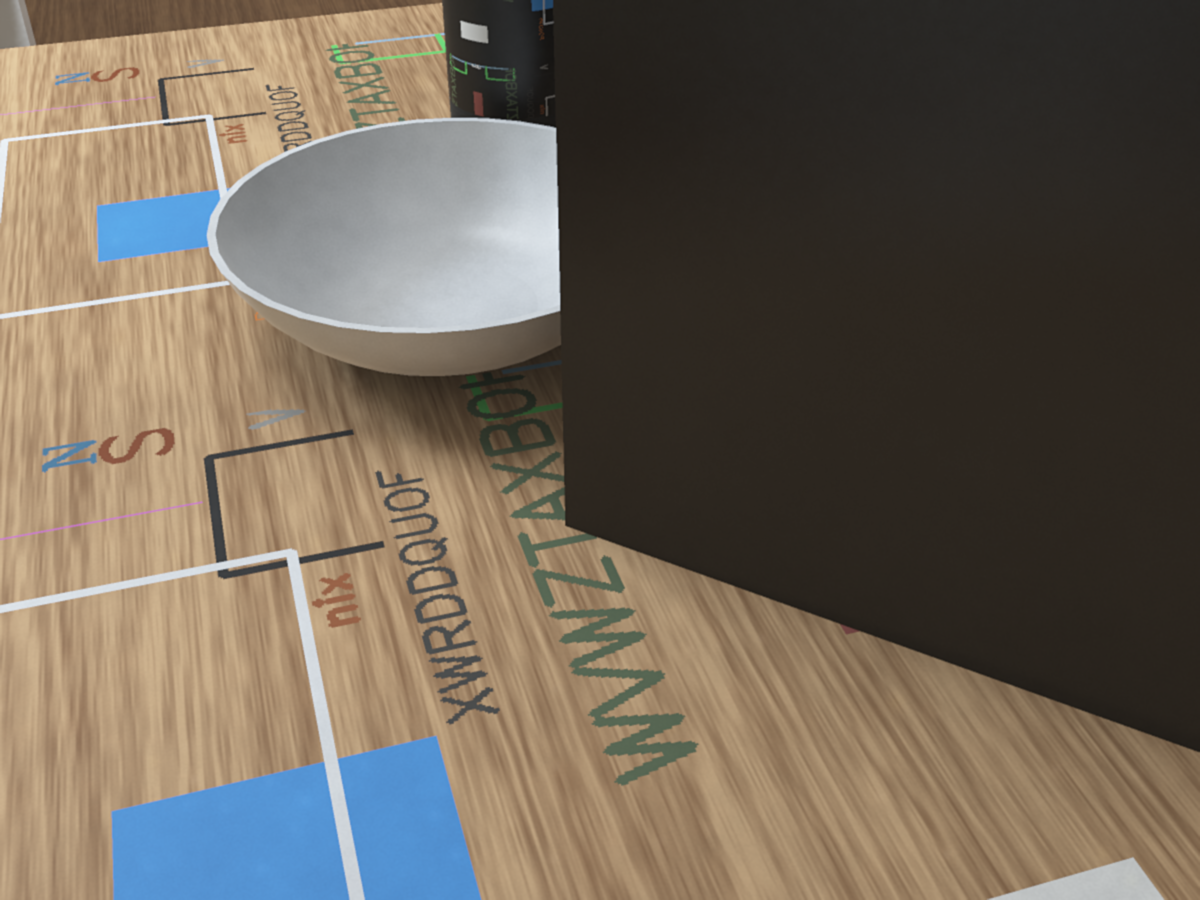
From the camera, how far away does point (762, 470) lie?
371 mm

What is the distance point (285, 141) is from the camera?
2.133 feet

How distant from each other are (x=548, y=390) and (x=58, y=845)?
22.4cm

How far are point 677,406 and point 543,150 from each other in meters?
0.217

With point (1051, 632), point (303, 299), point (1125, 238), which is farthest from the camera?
point (303, 299)

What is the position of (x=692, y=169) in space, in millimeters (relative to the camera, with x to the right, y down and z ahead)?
(23, -68, 330)

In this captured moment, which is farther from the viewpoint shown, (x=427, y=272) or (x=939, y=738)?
(x=427, y=272)

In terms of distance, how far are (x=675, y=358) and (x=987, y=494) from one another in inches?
3.49

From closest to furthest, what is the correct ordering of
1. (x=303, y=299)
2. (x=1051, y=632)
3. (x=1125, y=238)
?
(x=1125, y=238)
(x=1051, y=632)
(x=303, y=299)

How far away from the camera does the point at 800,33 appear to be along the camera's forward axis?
0.975 ft

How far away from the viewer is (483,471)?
17.53 inches

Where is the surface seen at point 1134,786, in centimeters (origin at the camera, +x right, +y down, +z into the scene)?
(13.5, 8.5, 34.2)

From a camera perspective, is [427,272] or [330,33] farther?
[330,33]

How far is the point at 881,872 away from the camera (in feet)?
1.056

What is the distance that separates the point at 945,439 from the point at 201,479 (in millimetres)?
241

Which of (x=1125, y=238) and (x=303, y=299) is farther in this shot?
(x=303, y=299)

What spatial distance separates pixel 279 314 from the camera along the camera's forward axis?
0.444m

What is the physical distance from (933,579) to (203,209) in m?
0.378

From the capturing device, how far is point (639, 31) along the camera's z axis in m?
0.316

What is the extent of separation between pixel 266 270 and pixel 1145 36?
33.7 centimetres

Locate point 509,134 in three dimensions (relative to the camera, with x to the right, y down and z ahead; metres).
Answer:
(-0.037, -0.130, 0.558)

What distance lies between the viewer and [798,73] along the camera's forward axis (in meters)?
0.303

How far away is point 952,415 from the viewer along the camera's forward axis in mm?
332
